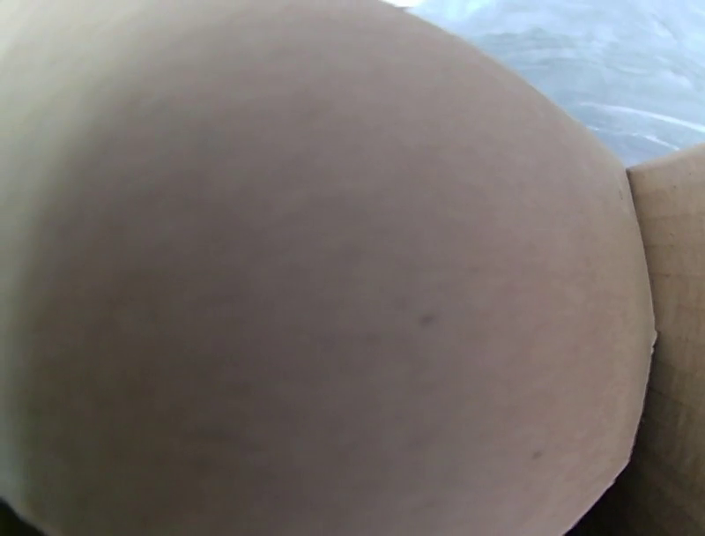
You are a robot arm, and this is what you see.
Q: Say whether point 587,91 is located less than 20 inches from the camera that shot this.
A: yes
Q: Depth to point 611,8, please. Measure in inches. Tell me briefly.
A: I'd say 6.4 inches.
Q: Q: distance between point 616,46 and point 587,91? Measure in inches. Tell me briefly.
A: 2.0 inches
